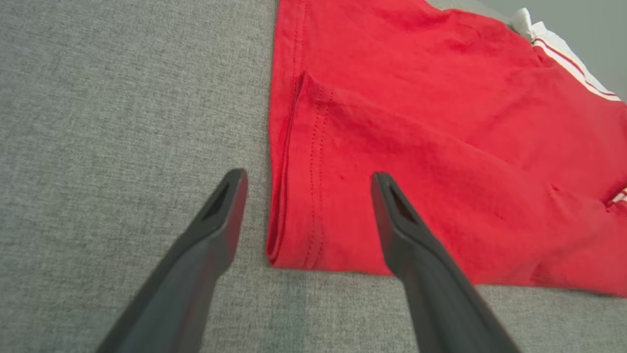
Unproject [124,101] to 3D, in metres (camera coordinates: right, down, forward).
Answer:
(-0.082, -0.033, 0.130)

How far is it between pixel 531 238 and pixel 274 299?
0.491 ft

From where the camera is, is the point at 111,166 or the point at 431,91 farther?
the point at 431,91

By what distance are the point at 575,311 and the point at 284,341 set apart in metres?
0.192

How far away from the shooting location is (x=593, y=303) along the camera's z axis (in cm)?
20.9

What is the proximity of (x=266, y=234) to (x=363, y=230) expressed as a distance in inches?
1.79

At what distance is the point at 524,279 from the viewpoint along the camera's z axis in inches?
7.28

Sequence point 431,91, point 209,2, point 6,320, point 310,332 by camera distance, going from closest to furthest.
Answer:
point 6,320 → point 310,332 → point 209,2 → point 431,91

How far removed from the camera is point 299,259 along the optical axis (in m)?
0.132

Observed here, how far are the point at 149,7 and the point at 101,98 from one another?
5.9 centimetres

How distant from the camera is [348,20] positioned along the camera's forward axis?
19.2cm

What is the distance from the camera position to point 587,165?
0.254 metres

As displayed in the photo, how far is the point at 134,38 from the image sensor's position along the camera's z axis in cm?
14.1

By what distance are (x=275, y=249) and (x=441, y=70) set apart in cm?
17.7

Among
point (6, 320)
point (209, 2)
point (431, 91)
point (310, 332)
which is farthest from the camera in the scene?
point (431, 91)

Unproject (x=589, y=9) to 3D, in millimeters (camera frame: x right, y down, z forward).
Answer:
(564, -341, 624)

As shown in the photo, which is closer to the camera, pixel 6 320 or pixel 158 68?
pixel 6 320

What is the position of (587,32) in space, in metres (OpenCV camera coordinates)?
(0.600, -0.314, 0.673)

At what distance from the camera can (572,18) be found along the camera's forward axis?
64.5 cm

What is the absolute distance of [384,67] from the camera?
0.652 feet

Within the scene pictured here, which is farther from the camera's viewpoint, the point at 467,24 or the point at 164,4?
the point at 467,24

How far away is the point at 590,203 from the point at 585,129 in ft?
0.296

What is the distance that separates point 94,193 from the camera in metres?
0.114
